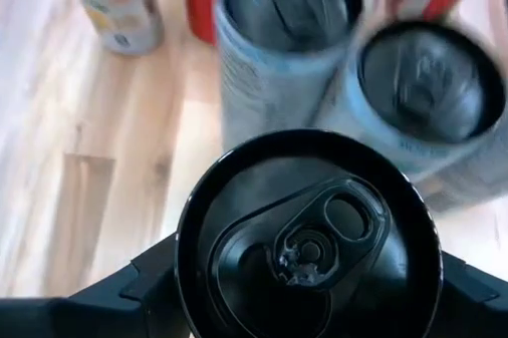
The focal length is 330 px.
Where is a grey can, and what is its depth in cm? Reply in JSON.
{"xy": [415, 101], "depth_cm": 11.0}
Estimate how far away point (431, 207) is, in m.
0.241
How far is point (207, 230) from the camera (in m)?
0.077
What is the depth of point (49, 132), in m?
0.258
